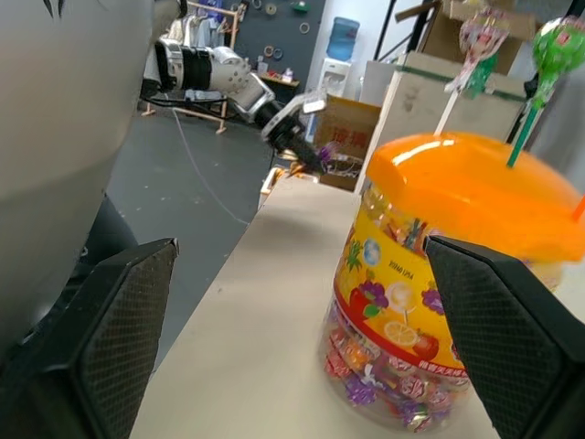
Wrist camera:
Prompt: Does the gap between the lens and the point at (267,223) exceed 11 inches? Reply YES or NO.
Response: YES

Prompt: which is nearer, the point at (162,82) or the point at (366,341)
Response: The point at (366,341), it seems.

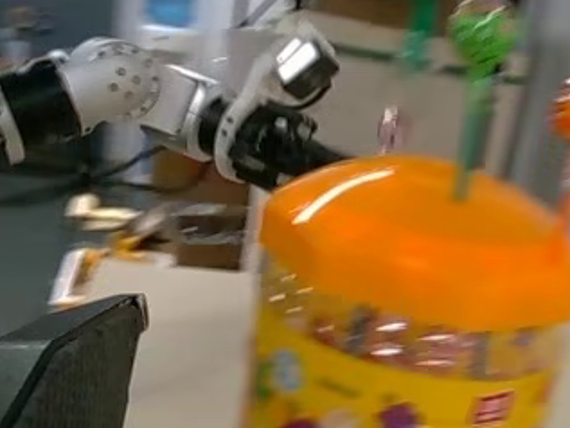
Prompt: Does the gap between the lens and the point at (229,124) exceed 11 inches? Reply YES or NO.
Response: YES

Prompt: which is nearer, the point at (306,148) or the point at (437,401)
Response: The point at (437,401), it seems.

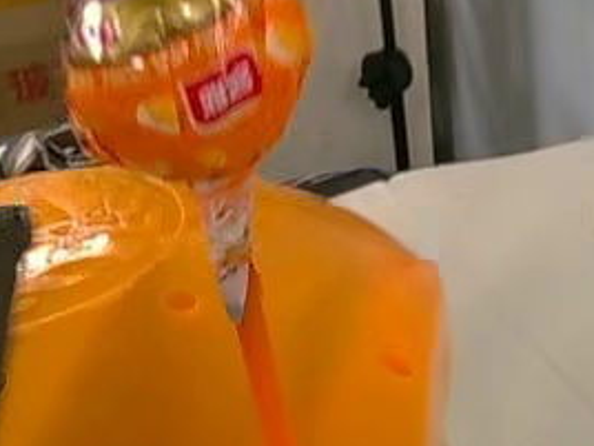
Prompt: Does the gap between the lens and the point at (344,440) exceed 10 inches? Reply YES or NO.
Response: NO

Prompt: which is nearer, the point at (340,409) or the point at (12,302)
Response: The point at (12,302), it seems.

